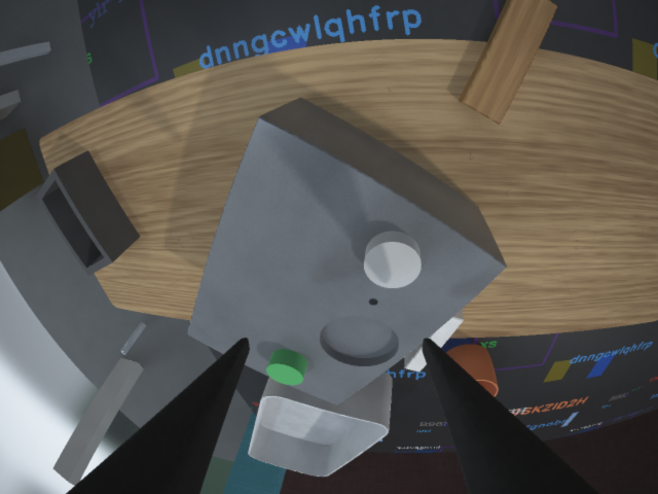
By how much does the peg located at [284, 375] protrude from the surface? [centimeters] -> 1 cm
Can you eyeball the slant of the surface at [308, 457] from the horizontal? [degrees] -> 90°
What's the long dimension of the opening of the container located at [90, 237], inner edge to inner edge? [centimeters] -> 8 cm
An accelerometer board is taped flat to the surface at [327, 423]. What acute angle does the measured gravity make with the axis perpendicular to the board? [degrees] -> 0°
